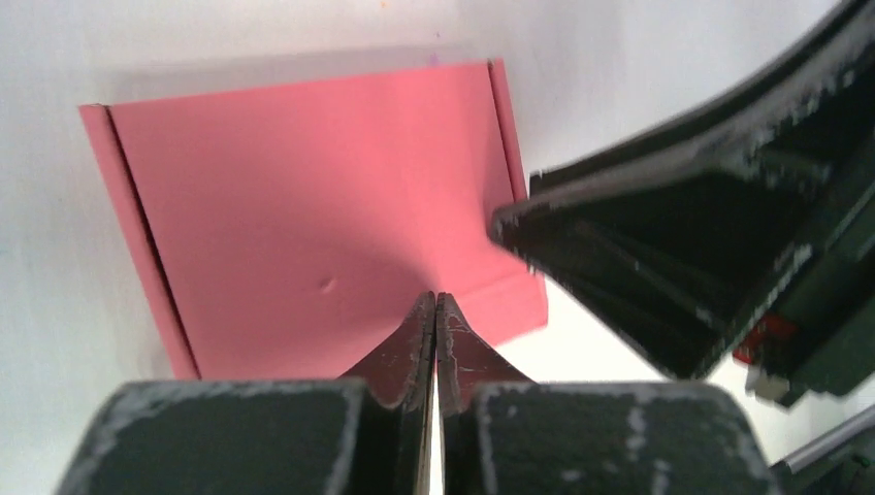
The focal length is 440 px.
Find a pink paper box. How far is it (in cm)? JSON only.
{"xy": [308, 193], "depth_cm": 13.3}
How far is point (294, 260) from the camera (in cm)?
13.2
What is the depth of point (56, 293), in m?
0.126
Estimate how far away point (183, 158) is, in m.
0.119
